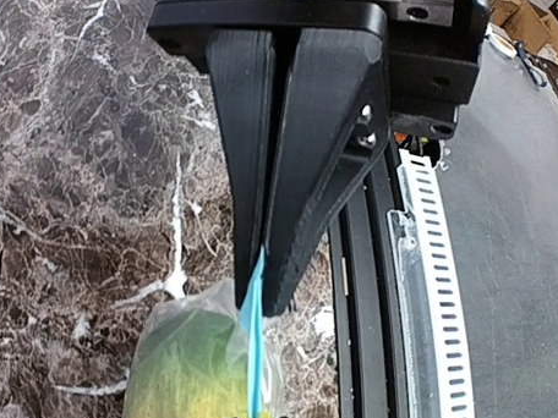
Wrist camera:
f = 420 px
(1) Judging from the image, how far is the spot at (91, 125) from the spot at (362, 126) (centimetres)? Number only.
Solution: 23.9
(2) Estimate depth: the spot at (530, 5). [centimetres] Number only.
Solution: 259.9
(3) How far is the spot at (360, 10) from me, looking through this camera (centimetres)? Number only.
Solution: 9.4
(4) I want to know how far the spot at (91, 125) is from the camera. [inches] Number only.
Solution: 11.3
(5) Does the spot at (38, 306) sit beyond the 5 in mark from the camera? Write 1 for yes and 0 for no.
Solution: 1
